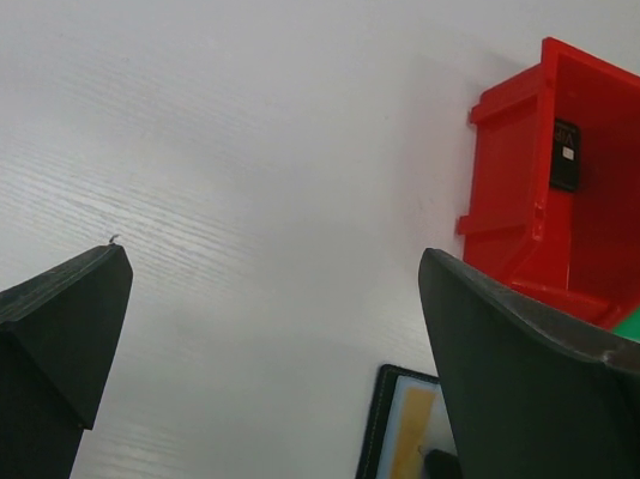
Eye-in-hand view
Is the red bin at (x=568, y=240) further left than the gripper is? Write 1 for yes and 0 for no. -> 0
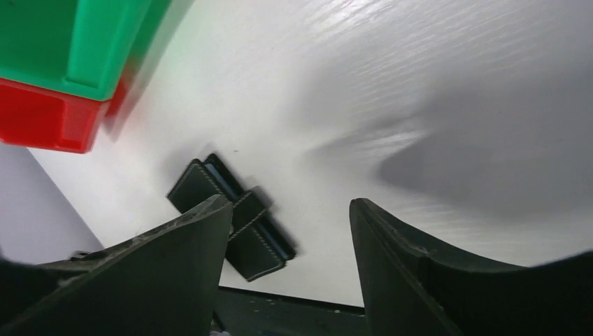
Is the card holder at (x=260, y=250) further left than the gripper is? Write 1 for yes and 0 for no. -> 1
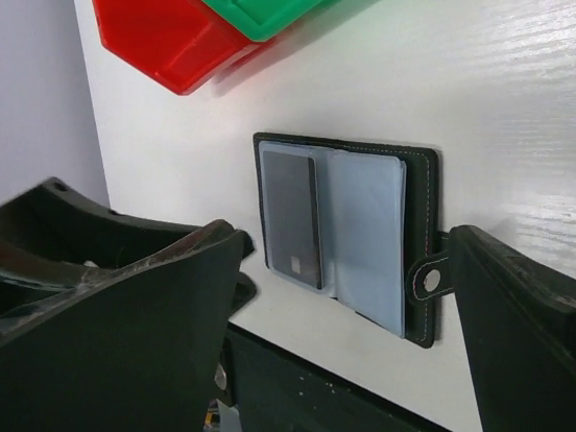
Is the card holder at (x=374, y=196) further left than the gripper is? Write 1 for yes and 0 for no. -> 0
